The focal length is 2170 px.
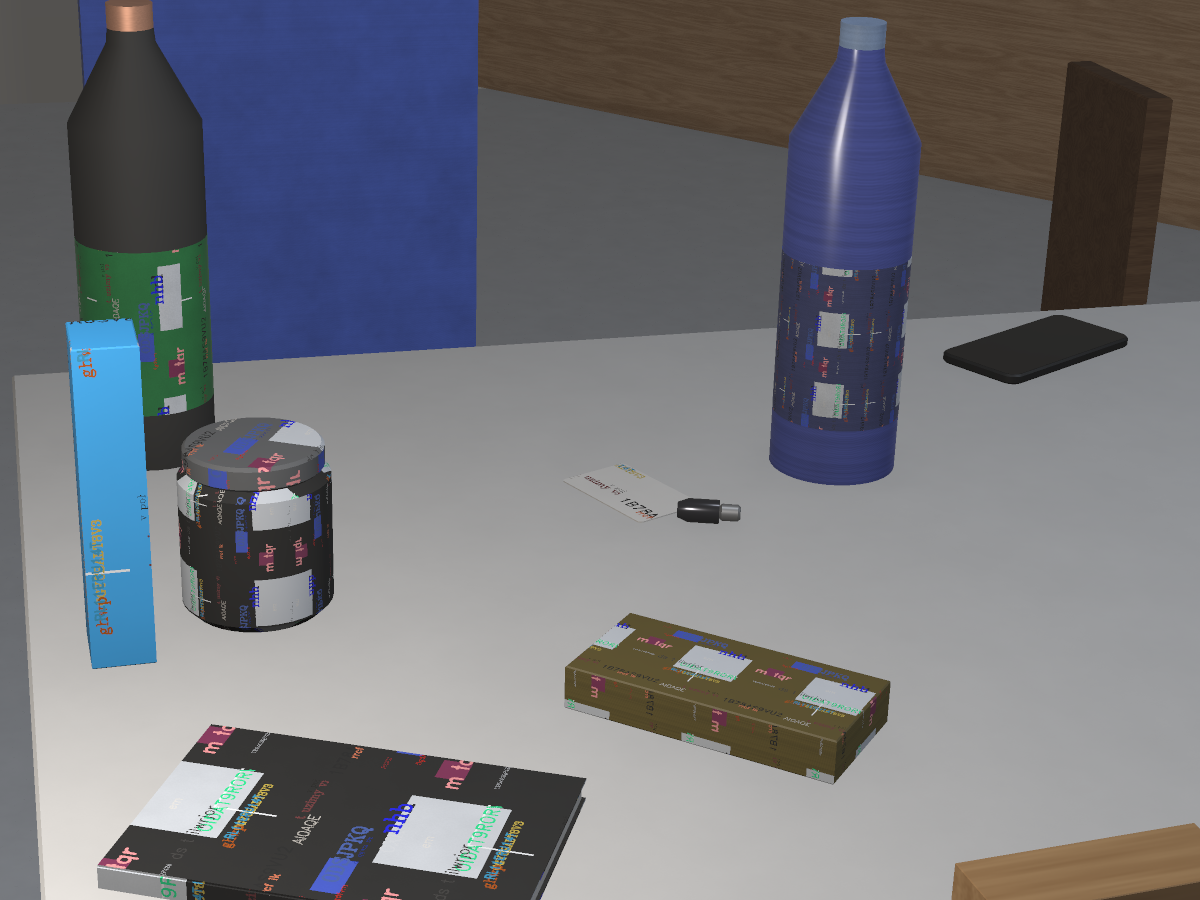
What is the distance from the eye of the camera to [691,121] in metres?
5.554

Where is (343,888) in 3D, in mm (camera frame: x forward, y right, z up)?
(1007, -119, -203)

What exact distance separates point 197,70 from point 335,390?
121.4 cm

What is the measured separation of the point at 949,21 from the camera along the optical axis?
504.2 cm

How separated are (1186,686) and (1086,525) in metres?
0.223

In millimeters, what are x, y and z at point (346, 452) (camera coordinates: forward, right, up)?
(1527, -178, -2)

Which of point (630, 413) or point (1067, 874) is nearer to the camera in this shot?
point (1067, 874)

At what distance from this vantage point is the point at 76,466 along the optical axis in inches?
47.38

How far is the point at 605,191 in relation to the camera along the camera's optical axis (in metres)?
4.989

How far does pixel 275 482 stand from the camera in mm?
1235

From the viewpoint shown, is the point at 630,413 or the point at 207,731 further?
the point at 630,413

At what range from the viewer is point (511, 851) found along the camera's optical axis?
1.040 meters

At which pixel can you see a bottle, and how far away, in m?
(845,270), 1.439 m

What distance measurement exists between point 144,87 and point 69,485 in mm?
271

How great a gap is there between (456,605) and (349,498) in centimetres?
17.6

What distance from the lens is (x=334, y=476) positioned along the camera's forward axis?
148.7cm

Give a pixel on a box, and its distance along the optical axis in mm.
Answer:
(112, 491), 1186 mm

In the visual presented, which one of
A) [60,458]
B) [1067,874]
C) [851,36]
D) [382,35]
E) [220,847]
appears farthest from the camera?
[382,35]

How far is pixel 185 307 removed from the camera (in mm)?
1458
